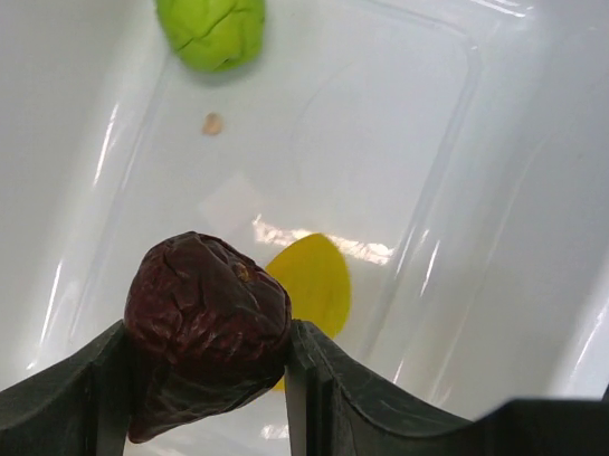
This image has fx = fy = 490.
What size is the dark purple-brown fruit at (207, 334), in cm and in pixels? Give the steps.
Actual size: about 4.8 cm
Edge pixels: (204, 235), (211, 415)
Size in the image = sqrt((211 - 204)^2 + (415 - 235)^2) = 180 px
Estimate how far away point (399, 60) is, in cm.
31.0
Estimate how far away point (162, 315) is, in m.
0.12
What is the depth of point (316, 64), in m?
0.32
